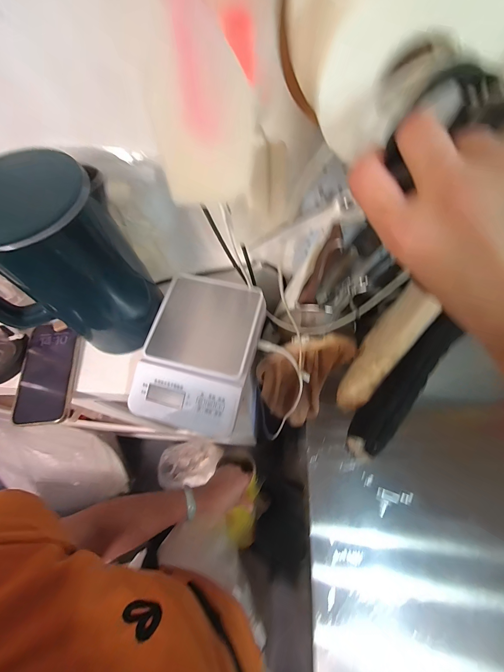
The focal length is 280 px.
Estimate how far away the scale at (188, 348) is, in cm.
42.0
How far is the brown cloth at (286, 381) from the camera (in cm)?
54.0
